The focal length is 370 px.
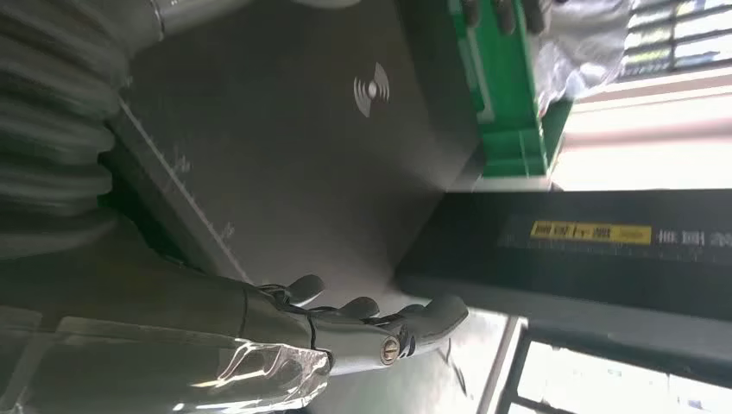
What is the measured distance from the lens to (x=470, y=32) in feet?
1.36

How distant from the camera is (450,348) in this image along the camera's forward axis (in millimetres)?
486
